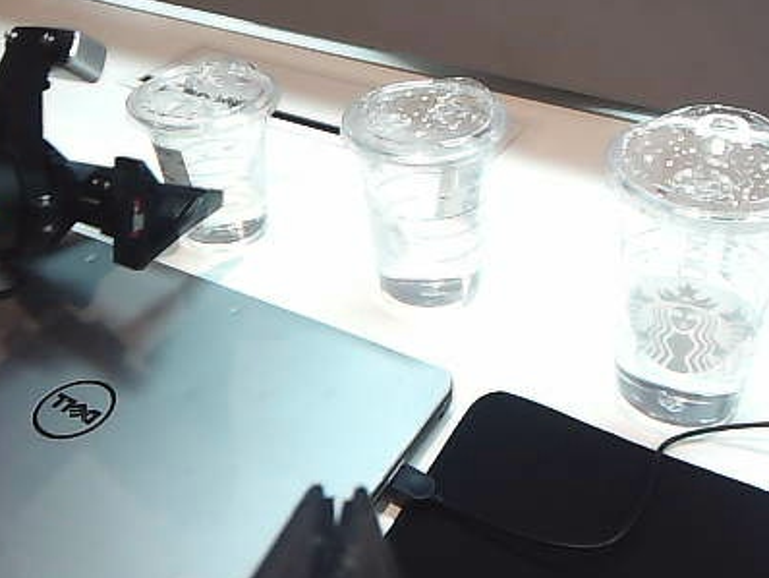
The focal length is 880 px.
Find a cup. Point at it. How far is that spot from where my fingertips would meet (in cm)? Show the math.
Where the fingertips would meet: at (342, 525), depth ≈ 9.6 cm
Cup: at (715, 186), depth ≈ 39.3 cm
Forward = object depth − fingertip depth = 39.3 − 9.6 = 29.7 cm
Right of the fingertips ≈ 13.9 cm
Down from the fingertips ≈ -3.5 cm
Straight-line distance = √(forward² + right² + down²) = √(29.7² + 13.9² + (-3.5)²) = 33.0 cm
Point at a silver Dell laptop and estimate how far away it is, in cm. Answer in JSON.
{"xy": [136, 432], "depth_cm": 43.9}
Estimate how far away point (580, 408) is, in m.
0.476
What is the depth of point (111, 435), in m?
0.437
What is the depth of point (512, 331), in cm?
53.0
